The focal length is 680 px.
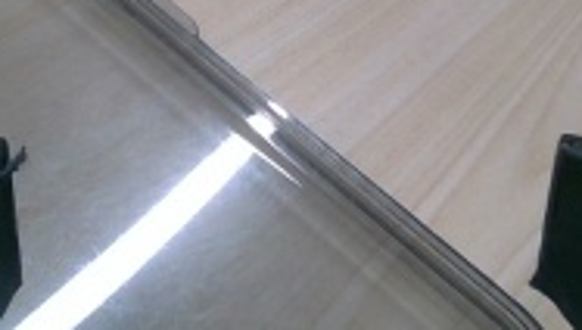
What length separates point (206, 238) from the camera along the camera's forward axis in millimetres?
151

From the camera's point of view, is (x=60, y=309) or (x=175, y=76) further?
(x=175, y=76)

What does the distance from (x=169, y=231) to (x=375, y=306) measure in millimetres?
48

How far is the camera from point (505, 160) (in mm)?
184

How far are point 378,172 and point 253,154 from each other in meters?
0.03

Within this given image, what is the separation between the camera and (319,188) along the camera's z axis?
16.5 cm

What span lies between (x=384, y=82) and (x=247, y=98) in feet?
0.13

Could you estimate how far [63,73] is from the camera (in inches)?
6.44

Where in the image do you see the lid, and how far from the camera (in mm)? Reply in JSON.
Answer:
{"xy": [210, 272], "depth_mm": 146}

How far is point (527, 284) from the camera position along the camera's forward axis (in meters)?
0.17

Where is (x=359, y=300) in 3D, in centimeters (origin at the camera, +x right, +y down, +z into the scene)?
(1.4, 2.9, 15.2)

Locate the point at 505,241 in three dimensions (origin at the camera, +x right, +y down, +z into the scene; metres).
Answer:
(0.051, 0.018, 0.171)

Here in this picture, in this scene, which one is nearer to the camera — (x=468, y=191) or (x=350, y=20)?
(x=468, y=191)

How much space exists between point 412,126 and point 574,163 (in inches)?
3.79

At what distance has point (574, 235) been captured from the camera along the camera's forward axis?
0.288ft

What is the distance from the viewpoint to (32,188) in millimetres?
146

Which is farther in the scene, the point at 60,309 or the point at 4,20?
the point at 4,20

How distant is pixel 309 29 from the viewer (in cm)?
19.3
